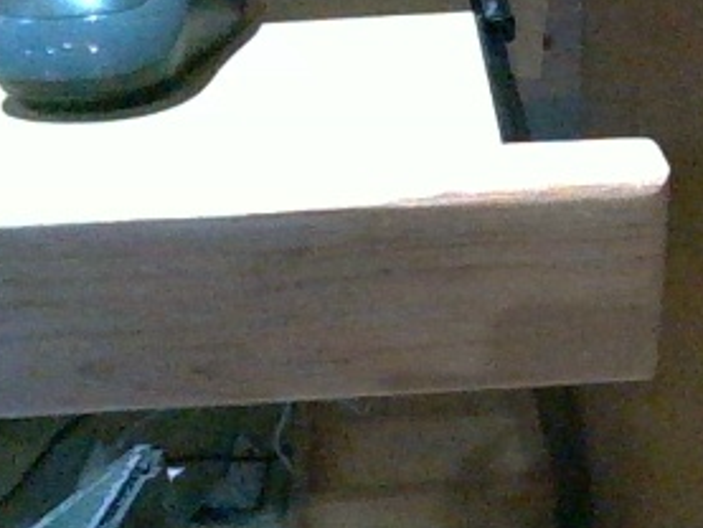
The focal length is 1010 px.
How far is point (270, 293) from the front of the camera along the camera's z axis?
0.705ft

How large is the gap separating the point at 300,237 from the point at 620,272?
0.067 meters

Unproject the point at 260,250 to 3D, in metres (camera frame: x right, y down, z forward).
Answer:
(-0.018, -0.003, 0.210)

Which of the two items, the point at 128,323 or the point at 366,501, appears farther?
the point at 366,501

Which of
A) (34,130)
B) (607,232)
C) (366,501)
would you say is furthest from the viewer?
(366,501)

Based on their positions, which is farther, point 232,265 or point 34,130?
point 34,130

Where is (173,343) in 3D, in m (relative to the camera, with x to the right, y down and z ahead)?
(-0.037, 0.017, 0.221)

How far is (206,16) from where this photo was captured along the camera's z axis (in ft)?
0.984

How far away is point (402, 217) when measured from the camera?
205 mm

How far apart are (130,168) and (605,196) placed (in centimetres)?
10.6

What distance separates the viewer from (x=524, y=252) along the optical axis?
0.208 meters

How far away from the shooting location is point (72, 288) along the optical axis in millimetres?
216

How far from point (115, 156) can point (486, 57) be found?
0.375 feet

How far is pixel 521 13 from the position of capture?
1.147ft

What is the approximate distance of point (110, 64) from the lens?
0.889 feet

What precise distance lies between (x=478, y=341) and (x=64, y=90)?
0.129 meters

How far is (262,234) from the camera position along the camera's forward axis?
20.9cm

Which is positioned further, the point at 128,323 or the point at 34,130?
the point at 34,130

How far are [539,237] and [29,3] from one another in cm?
15.4

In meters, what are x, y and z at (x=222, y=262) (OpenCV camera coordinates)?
(-0.026, 0.000, 0.212)

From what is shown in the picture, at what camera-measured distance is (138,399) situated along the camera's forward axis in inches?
8.97

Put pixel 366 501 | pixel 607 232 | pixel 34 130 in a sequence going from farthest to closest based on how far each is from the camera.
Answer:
pixel 366 501
pixel 34 130
pixel 607 232

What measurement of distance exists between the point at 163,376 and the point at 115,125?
7.6 cm
